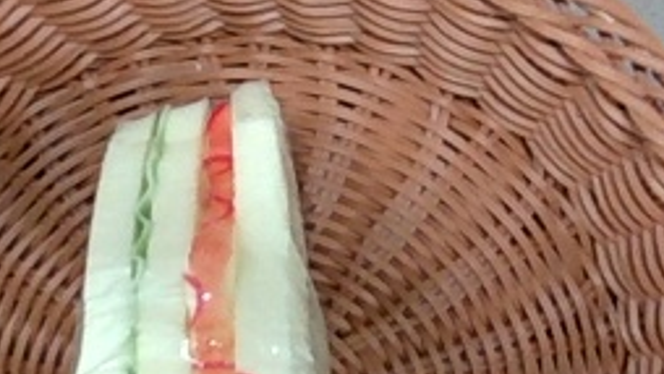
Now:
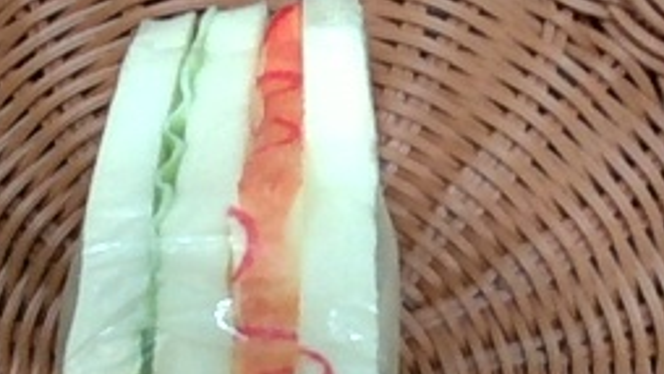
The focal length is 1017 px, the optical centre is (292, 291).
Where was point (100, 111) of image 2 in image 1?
[90, 199]
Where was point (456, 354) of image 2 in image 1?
[380, 368]
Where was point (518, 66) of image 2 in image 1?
[413, 141]
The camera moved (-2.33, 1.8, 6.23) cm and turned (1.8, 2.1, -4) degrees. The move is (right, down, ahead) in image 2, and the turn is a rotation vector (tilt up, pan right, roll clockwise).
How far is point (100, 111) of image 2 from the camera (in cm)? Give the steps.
Same point in image 1: (90, 199)
Lens distortion: small
Without the rotation = (90, 199) rotated by (-1.8, -2.1, 4) degrees = (57, 215)
Parallax in y = 215 - 111 = 104 px
Pixels from centre = 215 - 291 = -76 px
Depth = (focal length × move down - pixels from centre × move ahead) / parallax = (1017 × 1.8 - (-76) × 6.23) / 104 = (1830.6 - (-473.48)) / 104 = 2304.08 / 104 = 22.2 cm
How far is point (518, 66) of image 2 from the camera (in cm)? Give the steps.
Same point in image 1: (413, 141)
Lens distortion: small
Without the rotation = (413, 141) rotated by (-1.8, -2.1, 4) degrees = (384, 181)
Parallax in x = 384 - 518 = -134 px
Pixels from centre = 384 - 292 = 92 px
Depth = (focal length × move right - pixels from centre × move ahead) / parallax = (1017 × (-2.33) - 92 × 6.23) / (-134) = (-2369.61 - 573.16) / (-134) = -2942.77 / (-134) = 22.0 cm
